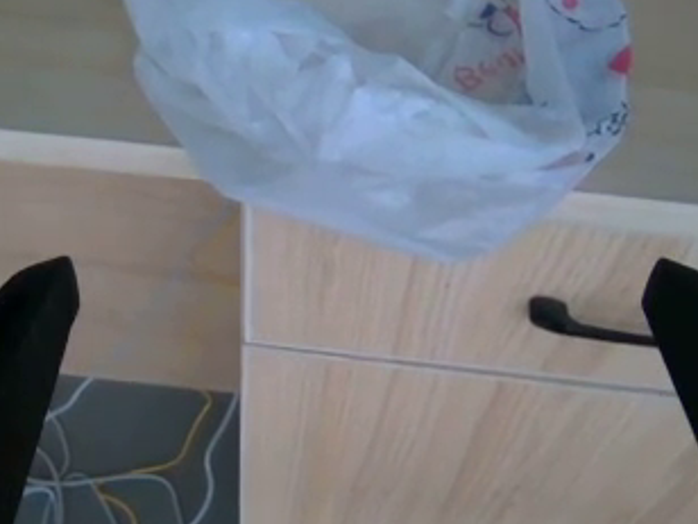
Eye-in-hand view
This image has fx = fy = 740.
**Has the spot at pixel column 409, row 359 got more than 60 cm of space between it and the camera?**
no

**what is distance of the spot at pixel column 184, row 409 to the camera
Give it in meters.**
1.292 m

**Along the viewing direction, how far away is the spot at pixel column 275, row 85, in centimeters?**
29.1 cm

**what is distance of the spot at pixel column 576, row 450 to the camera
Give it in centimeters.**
52.0 cm

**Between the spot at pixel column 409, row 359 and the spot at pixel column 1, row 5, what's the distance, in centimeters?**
32.0 cm

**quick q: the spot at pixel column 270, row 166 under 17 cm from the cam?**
no

